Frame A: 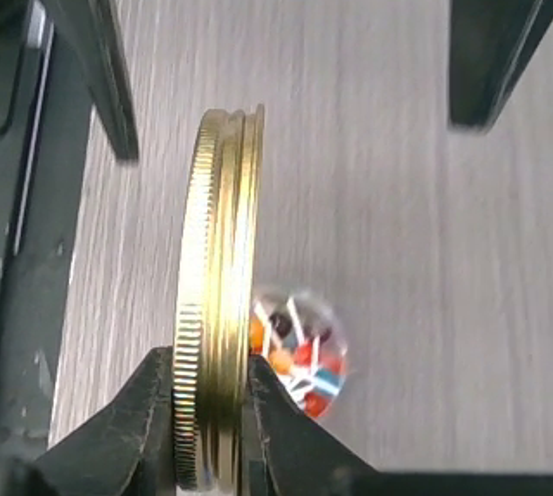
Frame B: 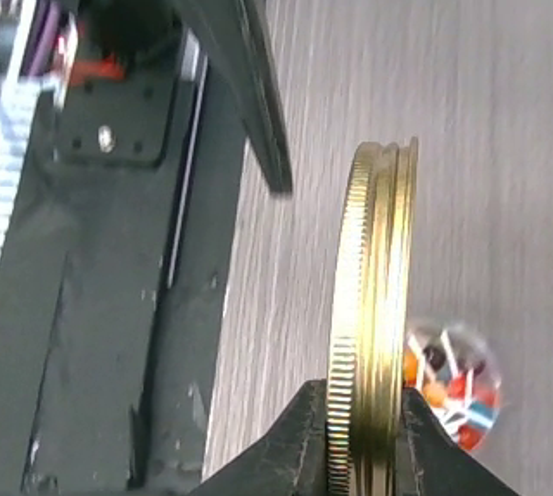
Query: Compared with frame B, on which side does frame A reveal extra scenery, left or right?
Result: right
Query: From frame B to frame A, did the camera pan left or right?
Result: right
